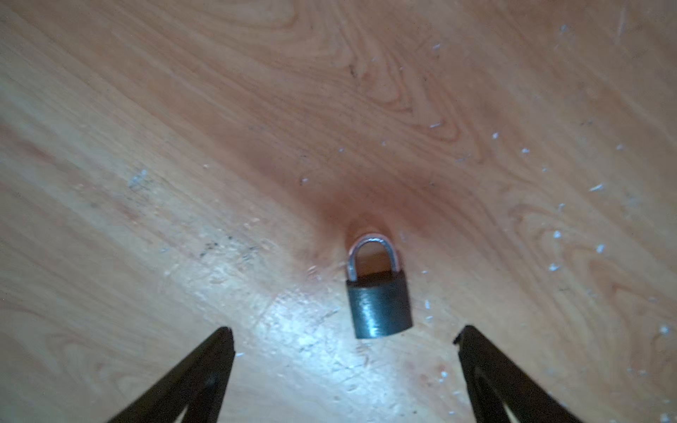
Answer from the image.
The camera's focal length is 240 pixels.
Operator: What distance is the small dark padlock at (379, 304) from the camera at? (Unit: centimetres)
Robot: 12.1
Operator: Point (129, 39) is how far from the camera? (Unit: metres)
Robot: 0.119
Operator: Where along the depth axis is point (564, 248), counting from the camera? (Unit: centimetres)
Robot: 13.5
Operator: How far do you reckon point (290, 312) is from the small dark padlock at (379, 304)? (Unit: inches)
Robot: 2.0
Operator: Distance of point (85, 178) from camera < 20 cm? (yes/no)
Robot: yes
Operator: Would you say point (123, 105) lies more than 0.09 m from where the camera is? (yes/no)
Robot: yes
